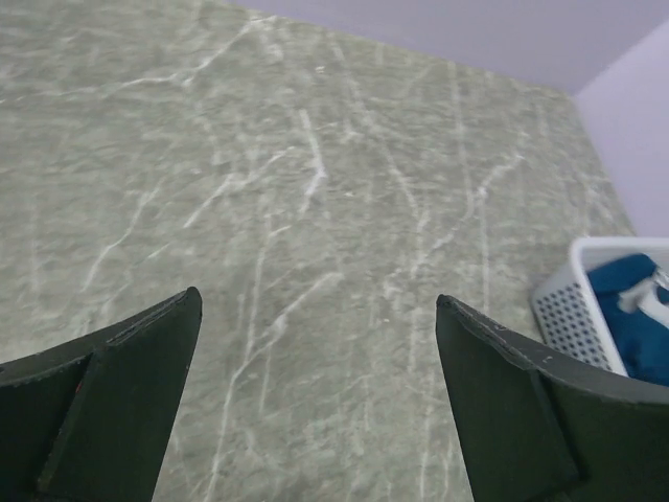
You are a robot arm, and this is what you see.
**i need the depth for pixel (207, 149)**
441 mm

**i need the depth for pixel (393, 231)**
504 mm

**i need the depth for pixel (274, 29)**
561 mm

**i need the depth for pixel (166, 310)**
121 mm

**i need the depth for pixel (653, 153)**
742 mm

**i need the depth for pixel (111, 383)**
91 mm

